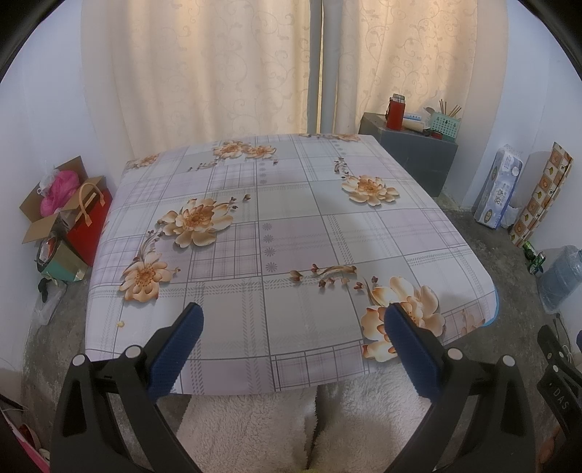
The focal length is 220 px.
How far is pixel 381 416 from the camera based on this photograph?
0.165m

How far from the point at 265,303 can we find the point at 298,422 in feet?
0.442

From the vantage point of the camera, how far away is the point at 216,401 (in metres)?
0.171

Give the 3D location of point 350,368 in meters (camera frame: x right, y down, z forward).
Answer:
(0.059, 0.122, 0.194)

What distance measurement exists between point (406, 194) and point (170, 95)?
3.799 feet

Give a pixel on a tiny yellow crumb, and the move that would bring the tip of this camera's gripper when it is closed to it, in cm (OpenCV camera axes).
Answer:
[120, 322], offset (-21.2, 6.2, 7.7)

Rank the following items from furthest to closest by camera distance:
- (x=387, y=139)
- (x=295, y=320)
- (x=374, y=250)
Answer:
1. (x=387, y=139)
2. (x=374, y=250)
3. (x=295, y=320)

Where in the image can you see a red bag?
[89, 222]

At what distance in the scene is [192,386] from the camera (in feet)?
0.573

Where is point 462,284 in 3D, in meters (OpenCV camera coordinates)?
(0.246, 0.056, 0.248)

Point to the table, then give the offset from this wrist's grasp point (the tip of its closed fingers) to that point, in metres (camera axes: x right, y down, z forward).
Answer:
(283, 233), offset (-0.010, -0.052, 0.183)

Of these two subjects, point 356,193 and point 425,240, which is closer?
point 425,240

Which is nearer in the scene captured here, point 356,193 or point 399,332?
point 399,332

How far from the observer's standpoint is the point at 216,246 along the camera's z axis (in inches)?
11.62

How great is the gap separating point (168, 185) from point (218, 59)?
831mm

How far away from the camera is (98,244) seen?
0.971ft

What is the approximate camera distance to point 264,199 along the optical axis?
36.7 cm

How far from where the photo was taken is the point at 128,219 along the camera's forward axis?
1.101ft

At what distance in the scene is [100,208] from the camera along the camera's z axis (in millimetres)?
793

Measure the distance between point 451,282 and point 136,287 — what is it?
432 millimetres
